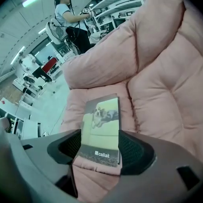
(1) how much behind the spot at (97, 110) is the spot at (65, 50)
A) 1408.2 cm
B) 483.4 cm
C) 283.2 cm
D) 825.0 cm
Solution: C)
(2) how much behind the spot at (148, 121) is the spot at (125, 118)
A) 34.9 cm
B) 11.7 cm
C) 20.2 cm
D) 6.8 cm
Solution: D)
(3) how much behind the spot at (147, 123) is the spot at (144, 80)
A) 13.8 cm
B) 2.8 cm
C) 8.1 cm
D) 4.8 cm
Solution: B)
(4) The book at pixel (101, 130) is how far from the camera?
A) 68.7 cm
B) 28.5 cm
C) 18.4 cm
D) 44.2 cm
Solution: C)
